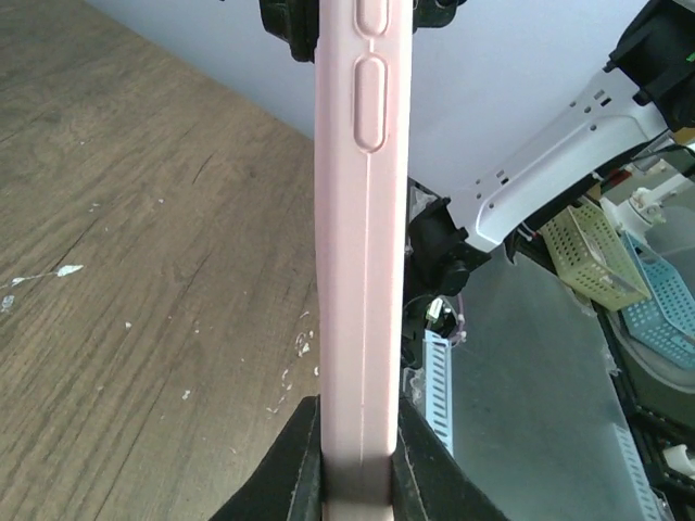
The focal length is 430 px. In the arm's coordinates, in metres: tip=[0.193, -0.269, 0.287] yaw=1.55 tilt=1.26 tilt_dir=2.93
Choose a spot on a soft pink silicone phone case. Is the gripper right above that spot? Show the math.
Soft pink silicone phone case: at (365, 40)
Going straight down, the gripper lands: below the image
Error right in the image ≈ -0.035 m
Error up in the image ≈ 0.018 m
Image right, in the arm's axes = (cos(yaw), sin(yaw)) = (cos(1.55), sin(1.55)) = (0.021, 1.000)
Image up, in the arm's axes = (-sin(yaw), cos(yaw)) = (-1.000, 0.021)
Move = error right × image right + error up × image up = -0.035 × (0.021, 1.000) + 0.018 × (-1.000, 0.021) = (-0.019, -0.035) m
New position = tip + move = (0.193, -0.269) + (-0.019, -0.035) = (0.174, -0.304) m
Distance to move = √((-0.019)² + (-0.035)²) = 0.040 m
Lined up (within 0.02 m)? 0.040 ≥ 0.02, so no
